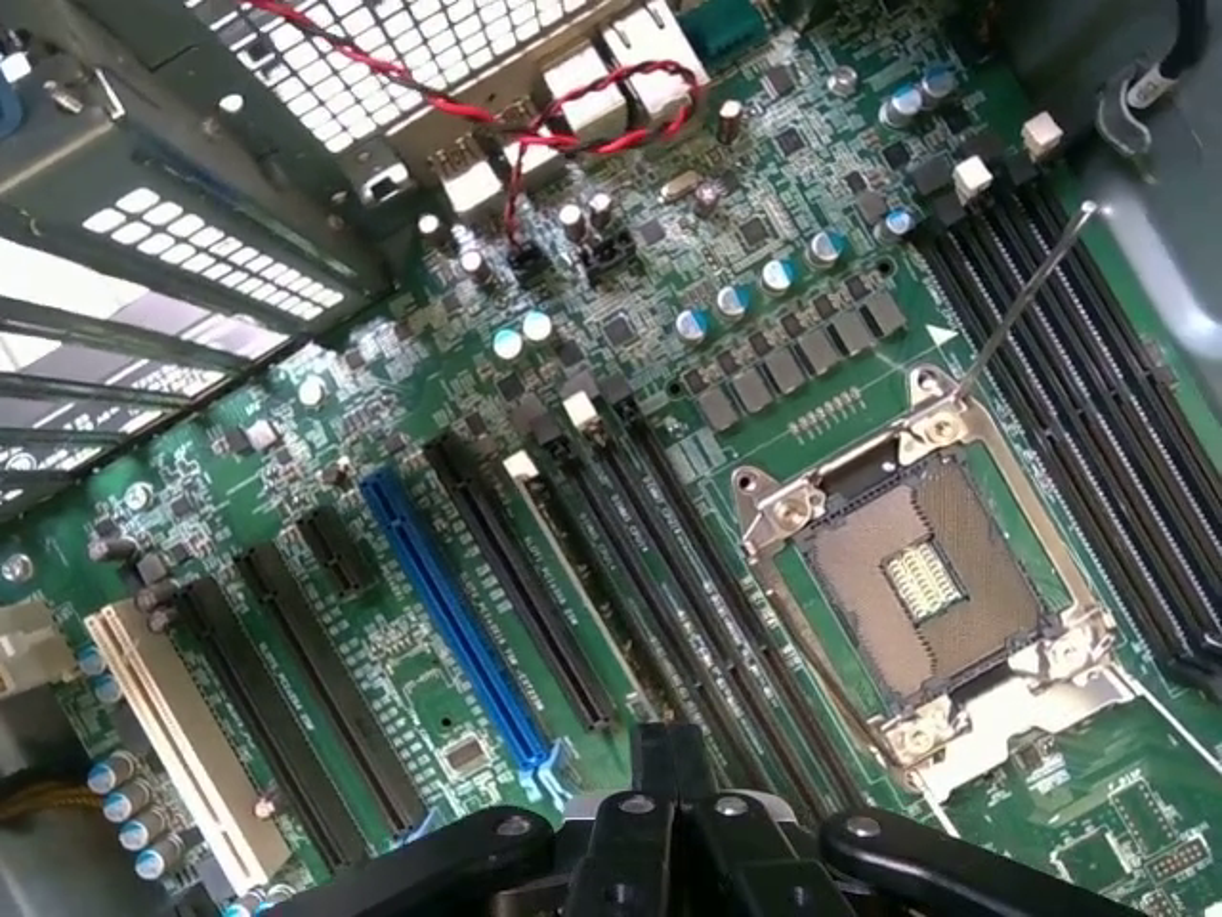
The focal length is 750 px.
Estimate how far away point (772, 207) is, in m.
0.208
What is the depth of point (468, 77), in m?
0.173
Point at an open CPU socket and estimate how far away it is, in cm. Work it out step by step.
Position in the image: (927, 591)
Endpoints: (849, 452), (1018, 738)
Size in the image = √((1018 - 849)² + (738 - 452)²) = 332 px
Actual size ≈ 8.7 cm
Distance = focal length · actual size / size in the image = 750 · 8.7 / 332 = 19.7 cm
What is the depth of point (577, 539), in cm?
21.0
